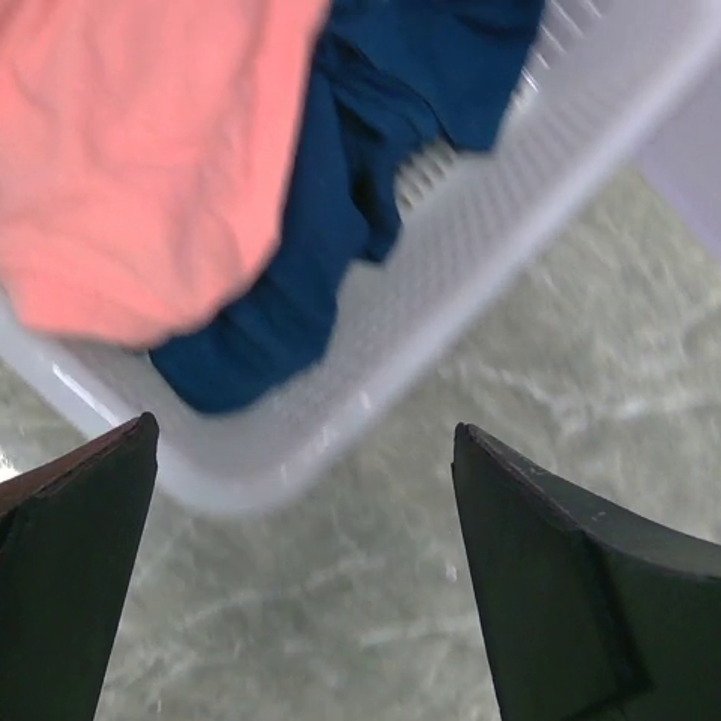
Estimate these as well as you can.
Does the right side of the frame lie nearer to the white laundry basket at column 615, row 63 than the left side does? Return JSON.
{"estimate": "yes"}
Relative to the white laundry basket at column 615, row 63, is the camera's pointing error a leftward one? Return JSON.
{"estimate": "yes"}
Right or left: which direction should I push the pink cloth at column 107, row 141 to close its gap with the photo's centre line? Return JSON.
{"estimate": "right"}
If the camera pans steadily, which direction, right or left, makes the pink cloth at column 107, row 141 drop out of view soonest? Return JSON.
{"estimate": "right"}
